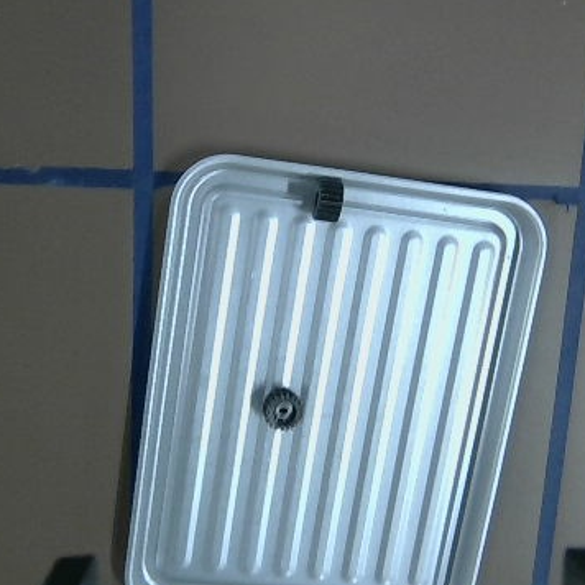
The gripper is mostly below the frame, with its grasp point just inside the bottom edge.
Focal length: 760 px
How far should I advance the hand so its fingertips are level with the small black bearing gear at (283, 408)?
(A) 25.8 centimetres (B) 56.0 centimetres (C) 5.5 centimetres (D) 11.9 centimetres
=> (A) 25.8 centimetres
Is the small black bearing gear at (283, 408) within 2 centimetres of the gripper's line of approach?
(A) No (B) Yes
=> (A) No
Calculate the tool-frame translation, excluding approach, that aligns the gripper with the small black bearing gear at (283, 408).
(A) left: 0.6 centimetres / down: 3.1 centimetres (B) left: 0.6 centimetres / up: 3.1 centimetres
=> (A) left: 0.6 centimetres / down: 3.1 centimetres
